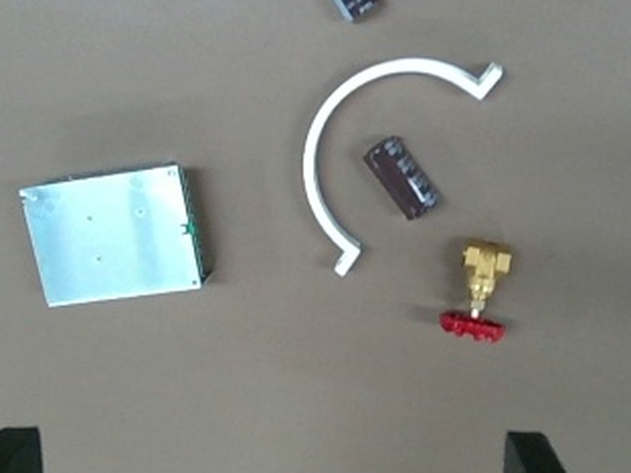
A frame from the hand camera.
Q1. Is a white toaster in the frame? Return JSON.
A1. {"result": false}

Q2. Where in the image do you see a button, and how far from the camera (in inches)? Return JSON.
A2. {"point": null, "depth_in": null}

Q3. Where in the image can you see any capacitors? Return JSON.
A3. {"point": [401, 176]}

